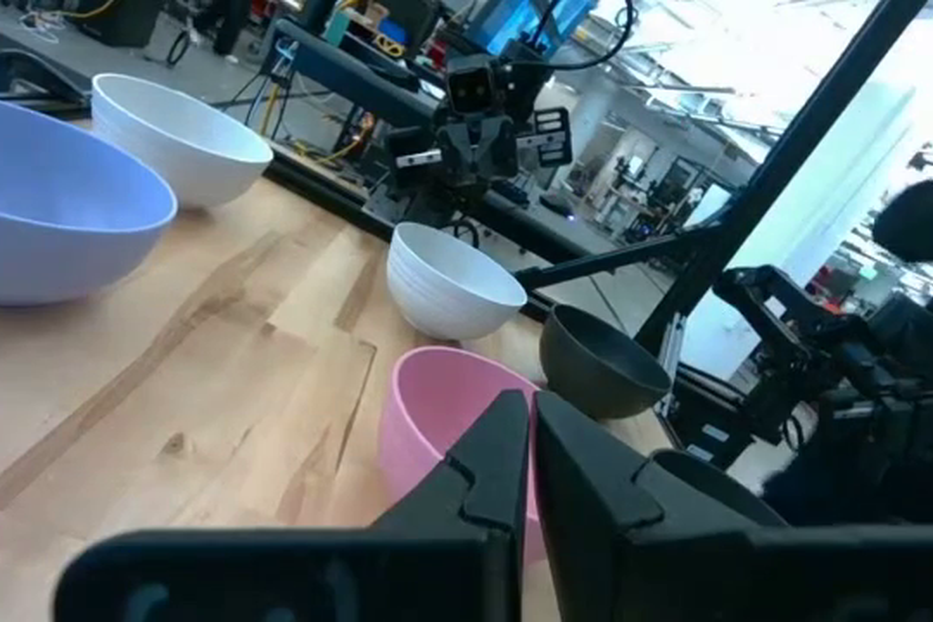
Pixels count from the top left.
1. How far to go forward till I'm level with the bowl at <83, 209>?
roughly 23.2 cm
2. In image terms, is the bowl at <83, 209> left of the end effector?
yes
